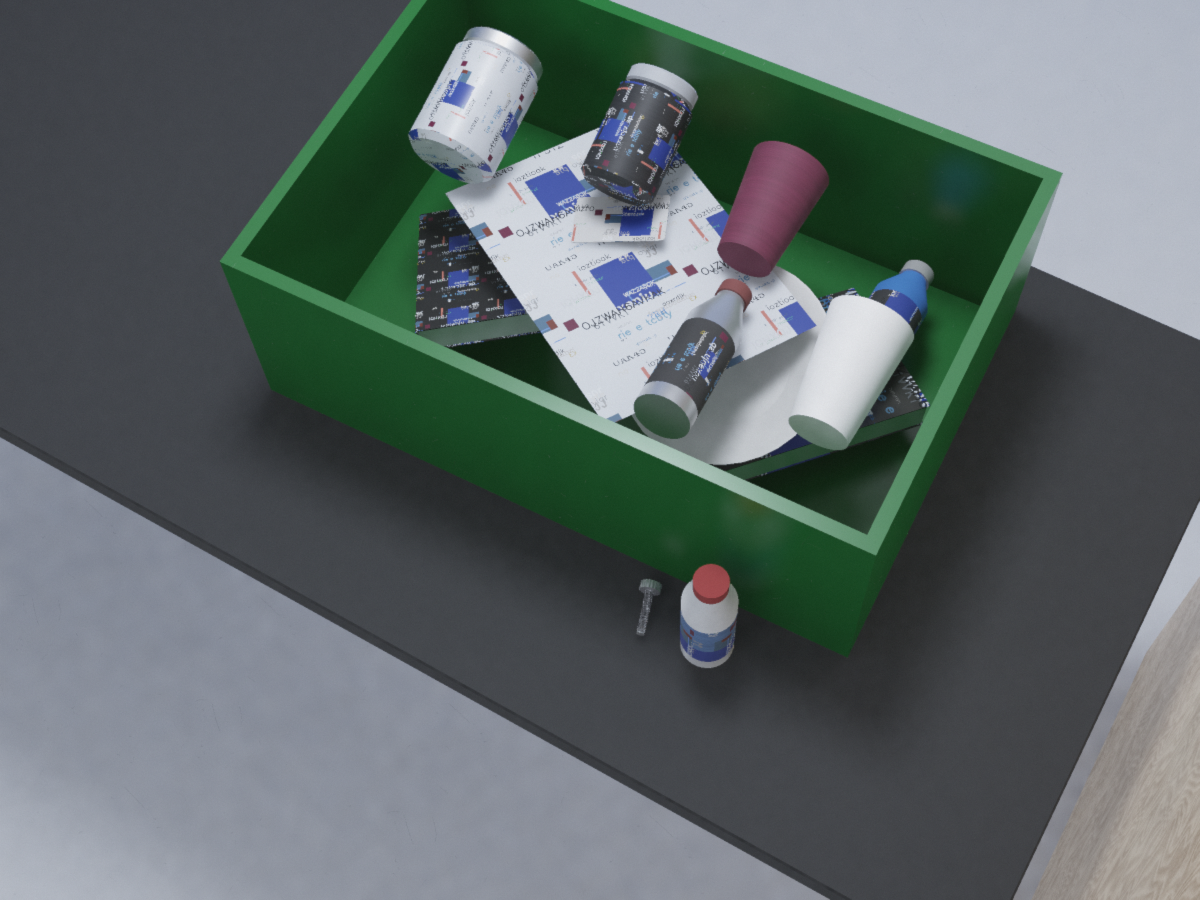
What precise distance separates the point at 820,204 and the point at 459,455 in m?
0.427

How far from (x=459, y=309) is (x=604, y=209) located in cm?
16.0

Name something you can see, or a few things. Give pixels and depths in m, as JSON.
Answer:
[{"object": "card", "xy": [619, 220], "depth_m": 1.556}, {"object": "cup", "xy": [770, 206], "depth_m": 1.492}]

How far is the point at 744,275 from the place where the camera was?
1530 mm

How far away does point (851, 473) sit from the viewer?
159.5cm

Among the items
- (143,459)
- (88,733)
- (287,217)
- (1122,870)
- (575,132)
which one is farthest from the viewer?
(88,733)

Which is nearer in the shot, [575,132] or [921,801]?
[921,801]

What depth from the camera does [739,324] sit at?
4.769ft

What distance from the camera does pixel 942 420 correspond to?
1378mm

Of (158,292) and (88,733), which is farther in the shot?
(88,733)

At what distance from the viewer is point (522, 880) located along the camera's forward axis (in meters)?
2.131

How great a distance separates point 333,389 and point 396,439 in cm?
7.6

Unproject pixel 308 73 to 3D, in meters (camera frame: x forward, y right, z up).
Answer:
(1.834, -0.309, 0.399)

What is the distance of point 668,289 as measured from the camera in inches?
59.95

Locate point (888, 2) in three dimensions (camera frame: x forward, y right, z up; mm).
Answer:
(2759, 460, 713)

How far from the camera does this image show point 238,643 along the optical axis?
7.500 feet

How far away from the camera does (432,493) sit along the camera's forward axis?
63.04 inches

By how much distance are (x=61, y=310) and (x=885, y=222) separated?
80.7 cm
